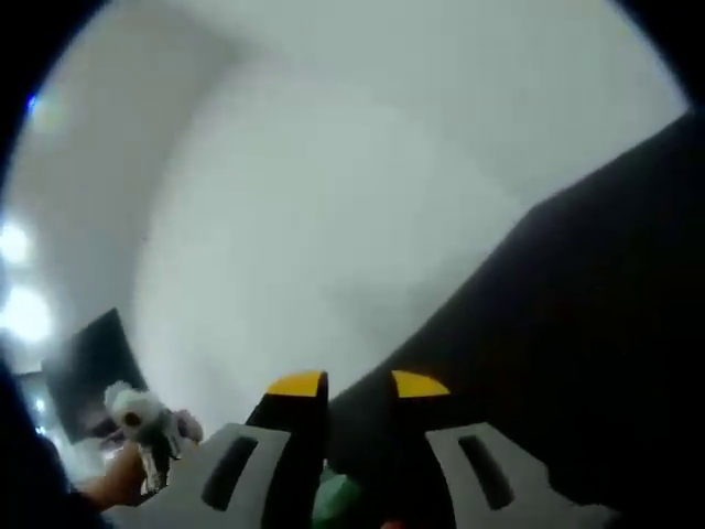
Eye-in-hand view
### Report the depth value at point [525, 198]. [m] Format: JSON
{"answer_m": 0.462}

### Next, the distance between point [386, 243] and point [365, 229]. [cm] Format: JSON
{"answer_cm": 7.0}

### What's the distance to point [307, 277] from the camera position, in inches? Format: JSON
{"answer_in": 27.8}

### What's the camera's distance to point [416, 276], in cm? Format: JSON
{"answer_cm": 60.1}

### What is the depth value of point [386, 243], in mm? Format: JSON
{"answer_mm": 624}

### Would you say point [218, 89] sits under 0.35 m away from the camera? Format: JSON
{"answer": false}

